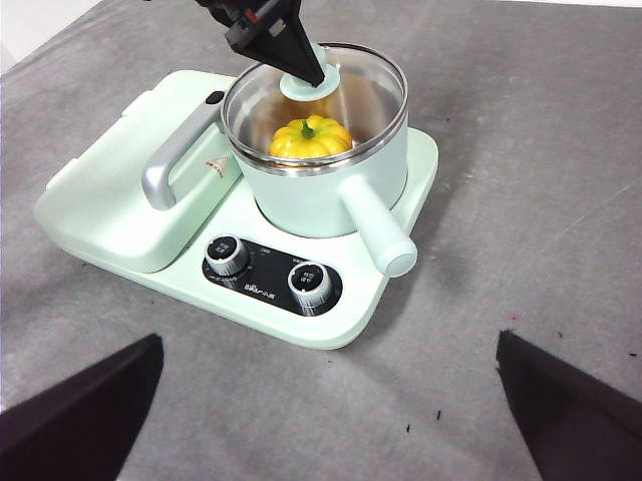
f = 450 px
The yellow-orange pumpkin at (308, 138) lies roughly 313 millimeters from the fingertips.
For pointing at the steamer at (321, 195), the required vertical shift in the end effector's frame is down.
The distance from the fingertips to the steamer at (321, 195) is 244 millimeters.
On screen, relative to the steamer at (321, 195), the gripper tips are lower.
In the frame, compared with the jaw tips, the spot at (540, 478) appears lower.
